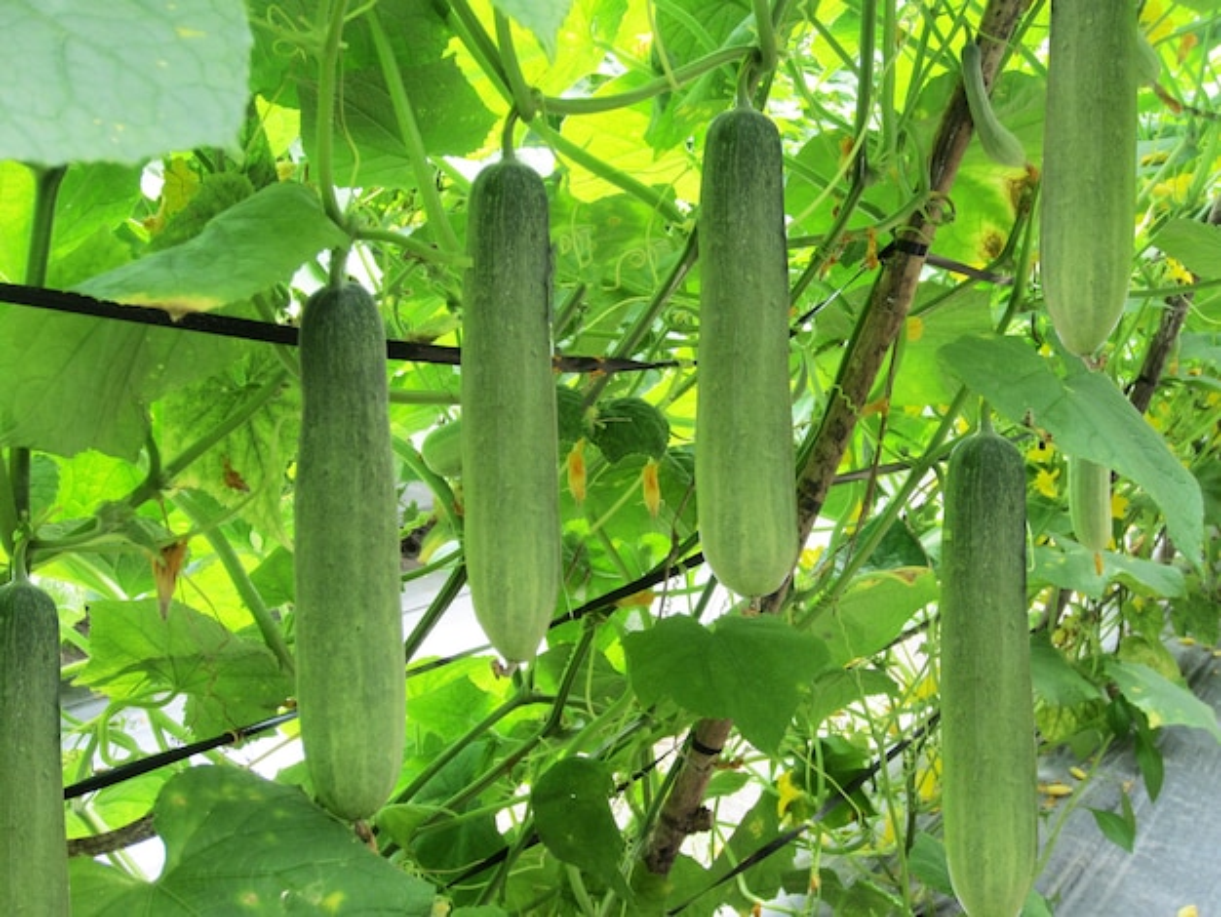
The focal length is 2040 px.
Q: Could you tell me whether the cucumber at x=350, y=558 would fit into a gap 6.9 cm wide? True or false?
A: true
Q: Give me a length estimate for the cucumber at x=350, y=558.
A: about 22.2 cm
